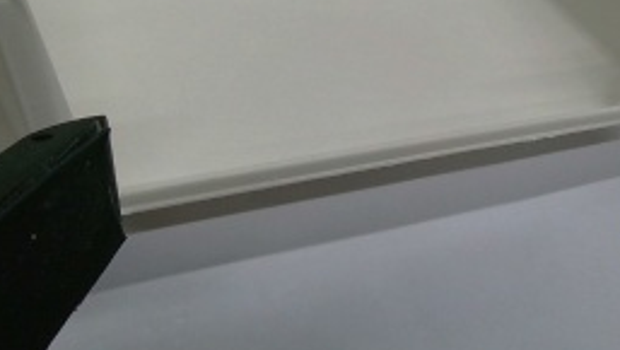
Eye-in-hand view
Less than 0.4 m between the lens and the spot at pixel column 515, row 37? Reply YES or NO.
YES
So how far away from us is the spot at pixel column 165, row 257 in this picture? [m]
It's roughly 0.16 m from the lens.
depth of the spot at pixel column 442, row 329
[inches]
It's 6 in away.
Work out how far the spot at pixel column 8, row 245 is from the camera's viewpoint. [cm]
7 cm.
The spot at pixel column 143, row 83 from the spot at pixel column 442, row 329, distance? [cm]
14 cm
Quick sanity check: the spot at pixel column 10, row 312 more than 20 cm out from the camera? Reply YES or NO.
NO
